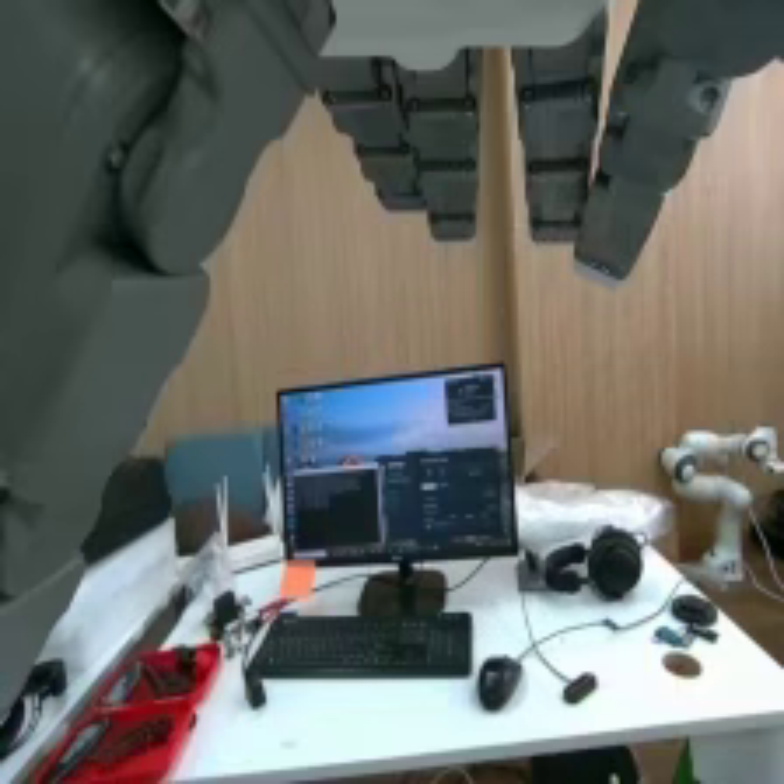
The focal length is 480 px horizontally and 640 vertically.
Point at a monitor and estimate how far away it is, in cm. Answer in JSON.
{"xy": [397, 477], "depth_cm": 110.0}
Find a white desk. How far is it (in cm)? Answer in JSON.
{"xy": [369, 722], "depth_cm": 80.0}
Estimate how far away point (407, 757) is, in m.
0.732
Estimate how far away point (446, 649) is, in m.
0.920
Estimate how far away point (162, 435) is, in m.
2.890
